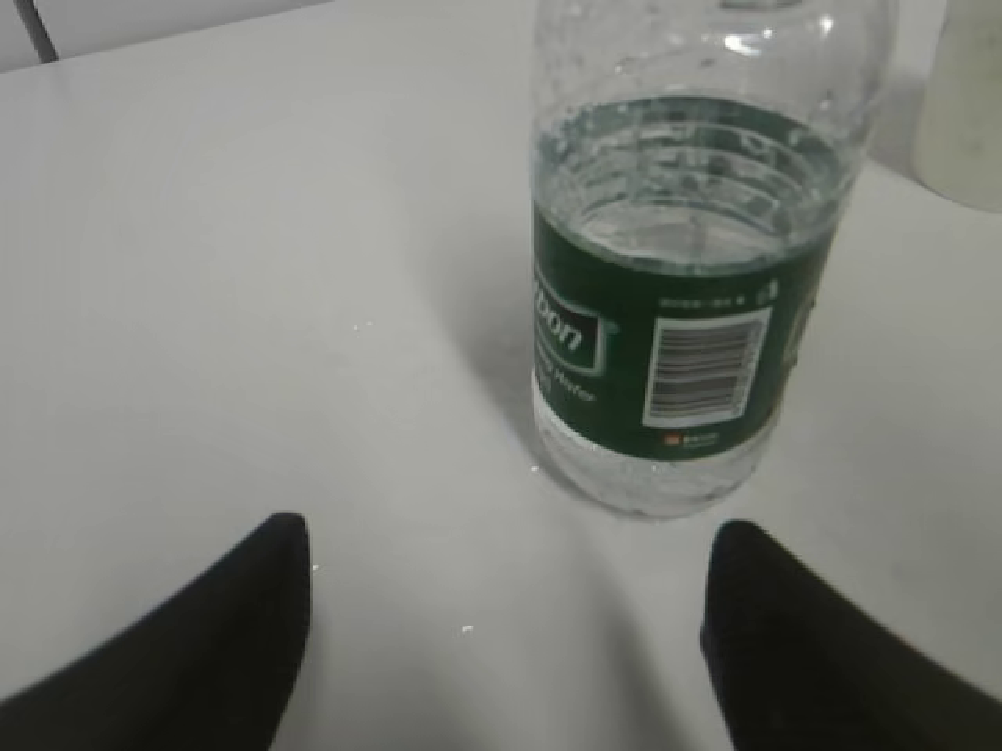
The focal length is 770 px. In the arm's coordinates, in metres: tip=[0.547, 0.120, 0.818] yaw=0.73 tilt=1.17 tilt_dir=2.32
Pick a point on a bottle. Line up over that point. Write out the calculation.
Bottle: at (648, 280)
Spot straight below the gripper: (525, 684)
Error right in the image ~ 0.023 m
Error up in the image ~ 0.035 m
Image right, in the arm's axes = (cos(yaw), sin(yaw)) = (cos(0.73), sin(0.73)) = (0.745, 0.667)
Image up, in the arm's axes = (-sin(yaw), cos(yaw)) = (-0.667, 0.745)
Move = error right * image right + error up * image up = 0.023 * (0.745, 0.667) + 0.035 * (-0.667, 0.745) = (-0.006, 0.041) m
Target = tip + move = (0.547, 0.120) + (-0.006, 0.041) = (0.541, 0.161) m
Length of the move = sqrt((-0.006)**2 + 0.041**2) = 0.041 m
Already lined up (within 0.02 m)? 0.041 >= 0.02, so no
